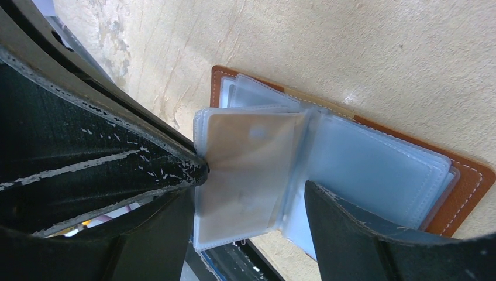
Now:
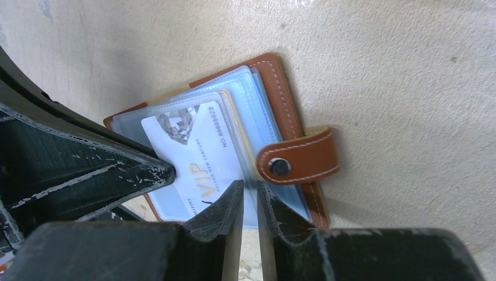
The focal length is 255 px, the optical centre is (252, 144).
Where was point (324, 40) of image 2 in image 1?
out of view
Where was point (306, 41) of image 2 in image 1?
out of view
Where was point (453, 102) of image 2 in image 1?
out of view
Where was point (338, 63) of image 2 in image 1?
out of view
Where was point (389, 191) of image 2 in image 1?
out of view
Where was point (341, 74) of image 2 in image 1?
out of view
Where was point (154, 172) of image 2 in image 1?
moved
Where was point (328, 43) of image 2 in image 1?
out of view
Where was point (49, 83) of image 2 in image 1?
[162, 32]
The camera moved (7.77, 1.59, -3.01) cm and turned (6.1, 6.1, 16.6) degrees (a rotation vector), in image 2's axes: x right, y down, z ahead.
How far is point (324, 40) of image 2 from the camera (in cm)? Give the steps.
In image 1: out of view, so can't triangulate
Depth by eye ≈ 11.0 cm
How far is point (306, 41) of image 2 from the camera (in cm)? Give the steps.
In image 1: out of view, so can't triangulate
Depth by eye ≈ 11.4 cm
